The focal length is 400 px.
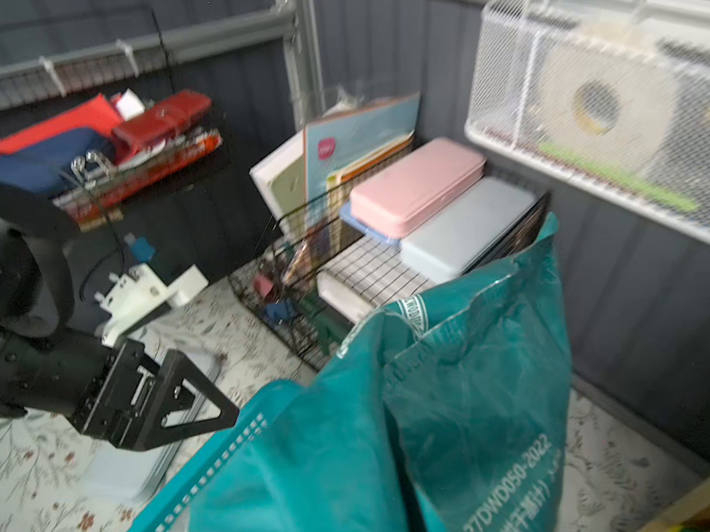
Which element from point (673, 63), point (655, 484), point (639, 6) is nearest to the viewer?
point (673, 63)

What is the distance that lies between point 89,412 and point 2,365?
5.5cm

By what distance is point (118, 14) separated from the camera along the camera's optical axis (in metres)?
0.575

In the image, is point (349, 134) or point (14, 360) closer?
point (14, 360)

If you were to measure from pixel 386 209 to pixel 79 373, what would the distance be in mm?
324

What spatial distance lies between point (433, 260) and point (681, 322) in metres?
0.323

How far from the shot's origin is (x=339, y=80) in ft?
2.399

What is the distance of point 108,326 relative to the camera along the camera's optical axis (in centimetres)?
33.5

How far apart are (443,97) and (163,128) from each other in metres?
0.367

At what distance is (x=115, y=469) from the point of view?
0.526 m

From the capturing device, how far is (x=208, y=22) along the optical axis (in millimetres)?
643

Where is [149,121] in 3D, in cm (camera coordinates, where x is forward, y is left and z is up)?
(52.2, 24.5, 16.2)

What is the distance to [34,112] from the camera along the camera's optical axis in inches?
21.80

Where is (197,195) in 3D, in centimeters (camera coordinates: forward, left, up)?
(71.6, 26.2, 10.9)

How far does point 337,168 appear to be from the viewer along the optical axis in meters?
0.555

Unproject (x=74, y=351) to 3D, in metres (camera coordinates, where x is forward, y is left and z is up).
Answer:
(0.294, 0.191, -0.056)

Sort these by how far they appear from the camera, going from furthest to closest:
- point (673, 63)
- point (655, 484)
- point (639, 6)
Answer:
point (655, 484), point (639, 6), point (673, 63)

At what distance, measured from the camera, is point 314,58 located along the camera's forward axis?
29.27 inches

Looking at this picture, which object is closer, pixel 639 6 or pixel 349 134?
pixel 639 6

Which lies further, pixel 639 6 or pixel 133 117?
pixel 133 117

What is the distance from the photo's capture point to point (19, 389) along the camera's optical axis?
27.7 centimetres

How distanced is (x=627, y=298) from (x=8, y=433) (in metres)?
0.884

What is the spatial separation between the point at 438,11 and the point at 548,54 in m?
0.243
